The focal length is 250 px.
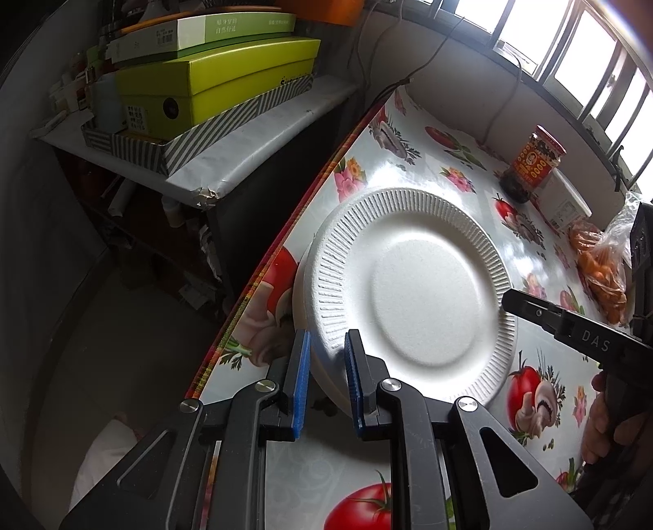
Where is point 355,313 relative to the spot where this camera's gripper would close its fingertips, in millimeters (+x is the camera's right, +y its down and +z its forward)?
(18, -12, 13)

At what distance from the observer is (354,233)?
159mm

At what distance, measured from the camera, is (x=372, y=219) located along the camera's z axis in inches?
6.56

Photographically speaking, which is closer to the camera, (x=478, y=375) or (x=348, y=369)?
(x=348, y=369)

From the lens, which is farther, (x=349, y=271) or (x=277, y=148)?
(x=277, y=148)

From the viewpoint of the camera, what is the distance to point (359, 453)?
11.7 cm

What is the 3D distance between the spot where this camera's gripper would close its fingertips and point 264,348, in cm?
3.5

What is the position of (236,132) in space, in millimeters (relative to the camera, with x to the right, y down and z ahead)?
(-105, -167, 249)

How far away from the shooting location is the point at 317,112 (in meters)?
0.319

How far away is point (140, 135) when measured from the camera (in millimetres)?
211

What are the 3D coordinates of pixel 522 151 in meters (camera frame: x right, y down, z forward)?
(0.323, -0.199, 0.276)

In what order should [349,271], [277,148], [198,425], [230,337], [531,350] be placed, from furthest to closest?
[277,148] → [531,350] → [349,271] → [230,337] → [198,425]

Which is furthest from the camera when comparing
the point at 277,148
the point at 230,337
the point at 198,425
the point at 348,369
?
the point at 277,148

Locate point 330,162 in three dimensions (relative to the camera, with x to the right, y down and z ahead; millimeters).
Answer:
(5, -93, 196)

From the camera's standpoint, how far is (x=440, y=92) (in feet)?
1.297

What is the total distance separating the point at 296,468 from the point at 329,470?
0.019 meters

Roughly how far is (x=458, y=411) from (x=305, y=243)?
0.134 meters

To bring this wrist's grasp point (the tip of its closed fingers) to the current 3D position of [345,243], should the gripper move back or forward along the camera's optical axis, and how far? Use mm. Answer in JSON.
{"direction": "forward", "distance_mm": 24}

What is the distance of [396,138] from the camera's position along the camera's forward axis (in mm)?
292

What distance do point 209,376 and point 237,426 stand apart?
6.8 centimetres

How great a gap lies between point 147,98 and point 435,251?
1.058 feet

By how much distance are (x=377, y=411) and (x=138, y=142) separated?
27.6cm

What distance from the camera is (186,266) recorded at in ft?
1.478

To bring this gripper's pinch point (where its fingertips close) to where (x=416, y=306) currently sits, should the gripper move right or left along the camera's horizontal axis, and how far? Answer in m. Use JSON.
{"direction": "right", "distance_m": 0.060}

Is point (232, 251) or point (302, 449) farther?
point (232, 251)

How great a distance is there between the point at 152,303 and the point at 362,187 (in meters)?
0.820

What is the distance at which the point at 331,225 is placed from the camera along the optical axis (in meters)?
0.152
